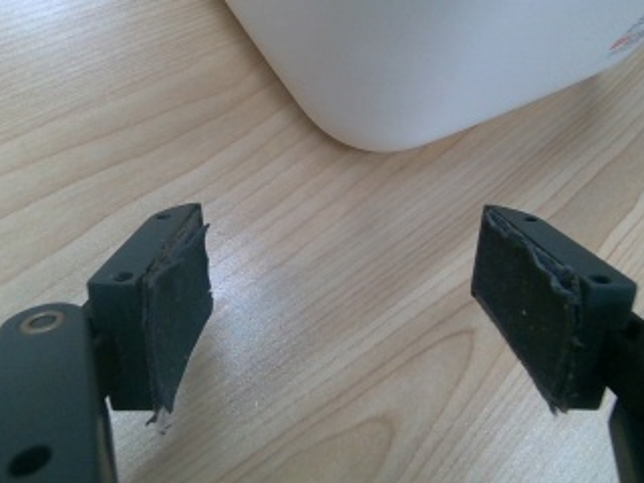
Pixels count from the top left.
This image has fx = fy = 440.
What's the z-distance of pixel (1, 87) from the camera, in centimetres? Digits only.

14.4

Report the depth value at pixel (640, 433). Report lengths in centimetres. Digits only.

6.4

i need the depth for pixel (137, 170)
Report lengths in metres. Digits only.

0.142

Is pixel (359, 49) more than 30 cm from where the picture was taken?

No.

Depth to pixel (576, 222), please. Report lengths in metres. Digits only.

0.168

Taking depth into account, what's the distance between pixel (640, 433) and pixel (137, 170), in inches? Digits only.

5.6

